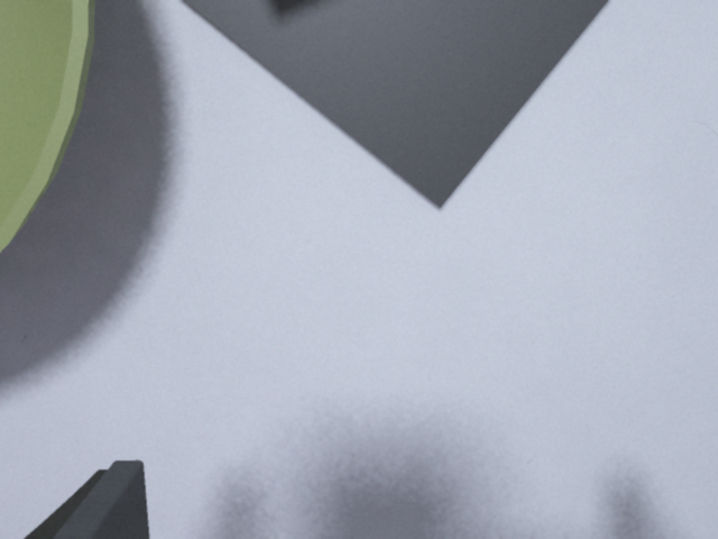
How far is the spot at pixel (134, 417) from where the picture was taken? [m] 0.19
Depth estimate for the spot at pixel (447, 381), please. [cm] 19
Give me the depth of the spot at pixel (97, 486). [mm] 93
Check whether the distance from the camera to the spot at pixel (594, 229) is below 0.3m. Yes.
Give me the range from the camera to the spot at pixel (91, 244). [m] 0.18
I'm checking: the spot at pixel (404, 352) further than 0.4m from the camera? No.
